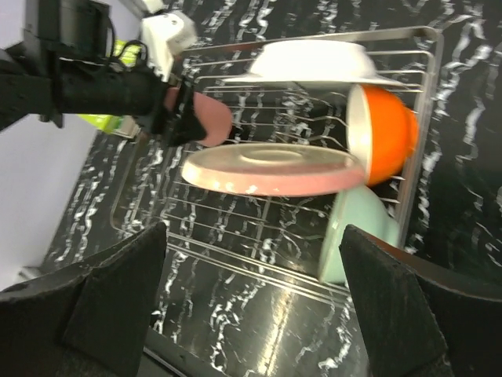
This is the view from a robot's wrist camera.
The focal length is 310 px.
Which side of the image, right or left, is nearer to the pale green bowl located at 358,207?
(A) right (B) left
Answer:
A
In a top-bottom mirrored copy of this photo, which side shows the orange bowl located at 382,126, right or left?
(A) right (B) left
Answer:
A
